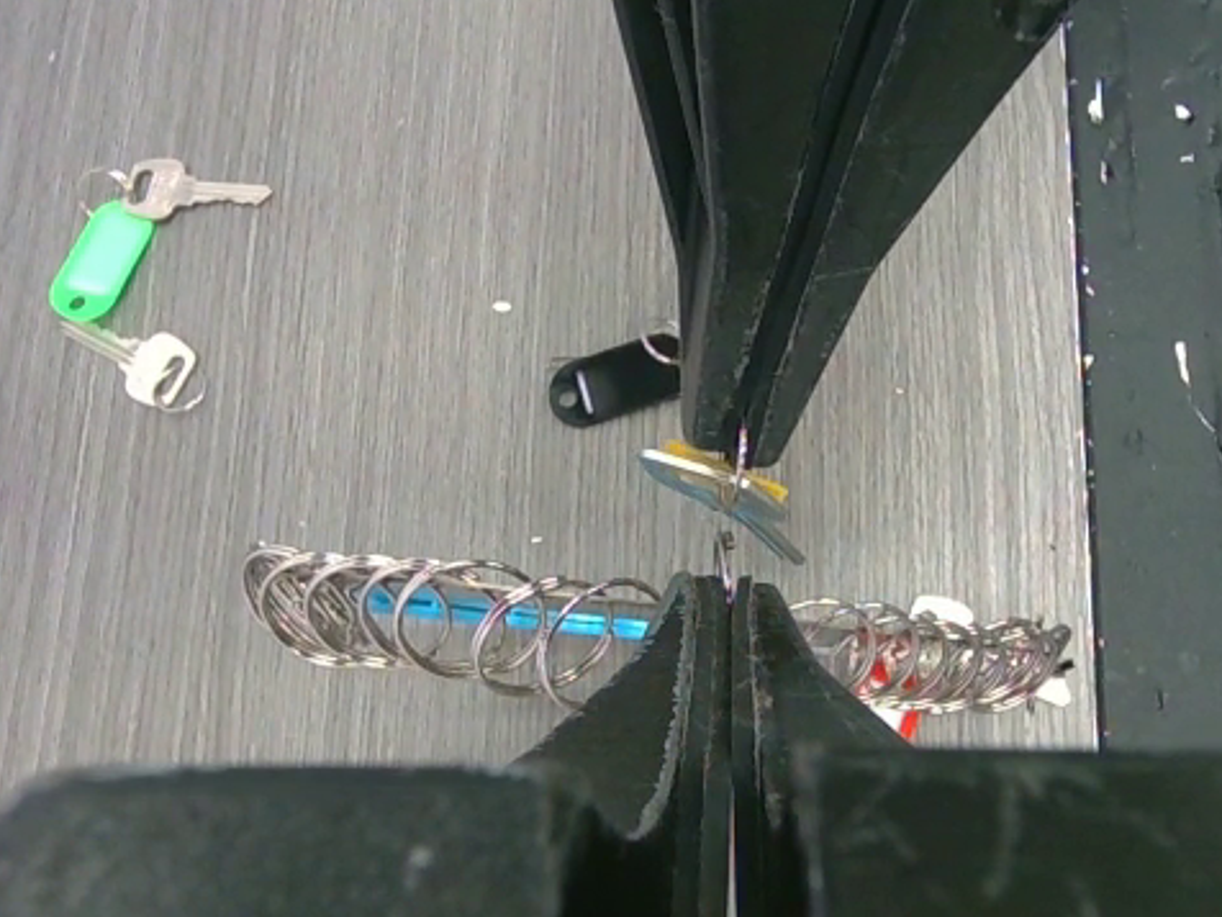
Need to know how long the green-tagged key at pixel (116, 237) is before moving on. Report lengths in centimeters. Round it. Answer in JSON.
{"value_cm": 4}
